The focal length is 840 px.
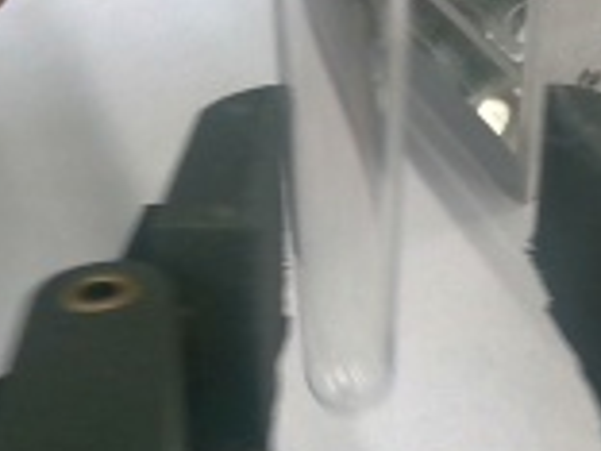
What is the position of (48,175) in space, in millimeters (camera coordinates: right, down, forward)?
(-77, -16, 261)

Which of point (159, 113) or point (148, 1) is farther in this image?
point (148, 1)

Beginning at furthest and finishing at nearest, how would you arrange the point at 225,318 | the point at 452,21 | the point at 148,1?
the point at 148,1, the point at 452,21, the point at 225,318

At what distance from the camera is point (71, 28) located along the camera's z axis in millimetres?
302

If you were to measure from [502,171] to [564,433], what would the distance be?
7.4 centimetres

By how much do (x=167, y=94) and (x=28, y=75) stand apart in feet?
0.17

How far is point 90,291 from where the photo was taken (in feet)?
0.25

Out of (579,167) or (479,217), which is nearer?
(579,167)

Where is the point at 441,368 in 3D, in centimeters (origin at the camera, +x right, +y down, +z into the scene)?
(3.4, 3.4, 20.1)

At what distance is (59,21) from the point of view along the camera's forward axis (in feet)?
1.00

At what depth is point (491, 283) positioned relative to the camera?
0.697 ft

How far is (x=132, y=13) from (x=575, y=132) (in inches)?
9.44

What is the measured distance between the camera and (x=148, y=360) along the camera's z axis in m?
0.07

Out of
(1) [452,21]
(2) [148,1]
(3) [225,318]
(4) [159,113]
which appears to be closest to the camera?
(3) [225,318]

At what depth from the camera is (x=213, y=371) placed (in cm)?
8.0

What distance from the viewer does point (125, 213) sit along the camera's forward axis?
0.25 meters

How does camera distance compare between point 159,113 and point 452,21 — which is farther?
point 159,113

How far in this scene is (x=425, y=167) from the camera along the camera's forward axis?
0.24 metres

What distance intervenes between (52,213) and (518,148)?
0.445 ft

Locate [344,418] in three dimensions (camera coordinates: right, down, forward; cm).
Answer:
(1.1, 4.5, 19.8)

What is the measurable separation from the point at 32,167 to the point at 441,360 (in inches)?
5.57

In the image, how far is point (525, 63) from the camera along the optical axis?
0.621ft
